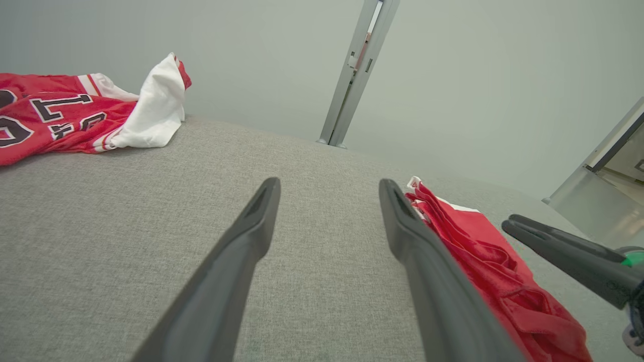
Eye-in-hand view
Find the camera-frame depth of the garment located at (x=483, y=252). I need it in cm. approx. 23.6 cm
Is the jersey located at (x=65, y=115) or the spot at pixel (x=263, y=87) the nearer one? the jersey located at (x=65, y=115)
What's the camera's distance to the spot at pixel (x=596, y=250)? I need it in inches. approx. 6.3 in
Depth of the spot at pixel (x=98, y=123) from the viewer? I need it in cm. approx. 26.2 cm
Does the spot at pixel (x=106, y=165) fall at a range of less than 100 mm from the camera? no
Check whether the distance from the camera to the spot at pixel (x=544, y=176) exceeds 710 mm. yes
